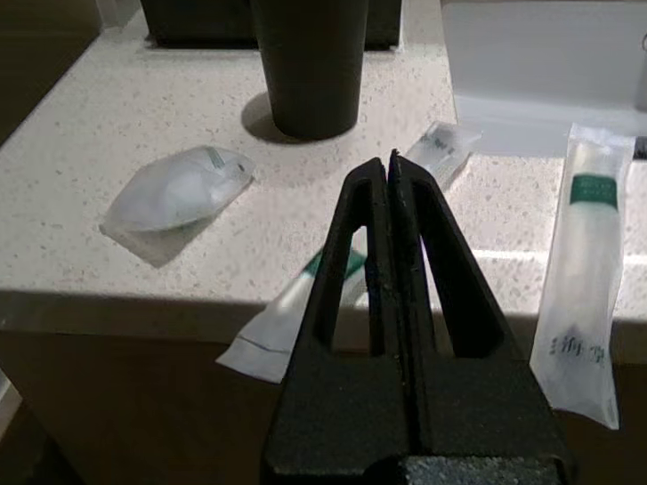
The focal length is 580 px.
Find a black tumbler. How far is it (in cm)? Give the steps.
Position in the image: (309, 30)
Endpoints: (258, 40), (364, 40)
Apparent size = 364 - 258 = 106 px
Real size ≈ 6.5 cm
Depth = focal length * real size / apparent size = 580 * 6.5 / 106 = 35.6 cm
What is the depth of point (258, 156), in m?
0.38
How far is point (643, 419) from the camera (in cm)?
35.2
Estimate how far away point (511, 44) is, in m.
0.63
